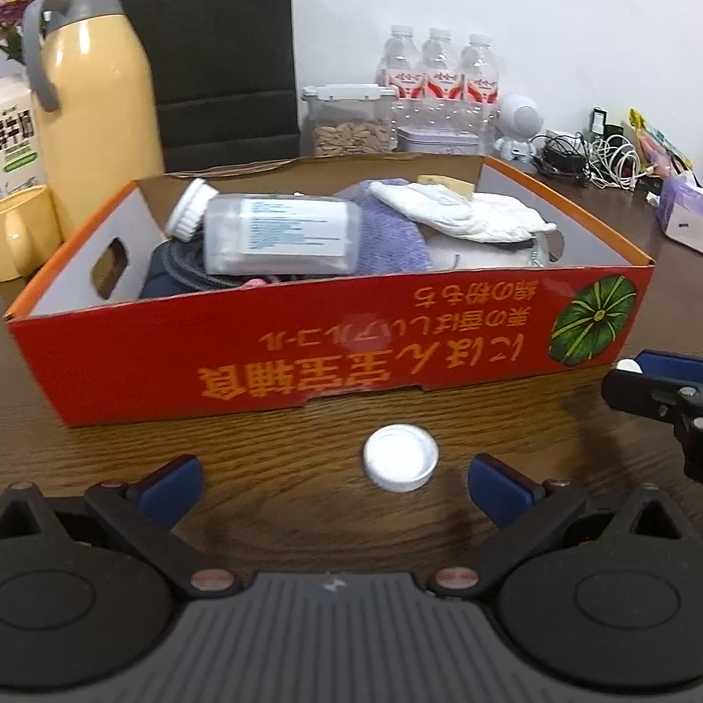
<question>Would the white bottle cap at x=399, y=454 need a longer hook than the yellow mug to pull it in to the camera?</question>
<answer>No</answer>
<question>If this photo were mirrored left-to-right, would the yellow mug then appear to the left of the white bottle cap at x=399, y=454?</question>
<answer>No</answer>
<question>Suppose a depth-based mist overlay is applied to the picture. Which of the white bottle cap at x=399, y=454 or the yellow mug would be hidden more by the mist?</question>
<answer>The yellow mug</answer>
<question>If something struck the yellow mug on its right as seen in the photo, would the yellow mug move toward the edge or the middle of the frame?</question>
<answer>The edge</answer>
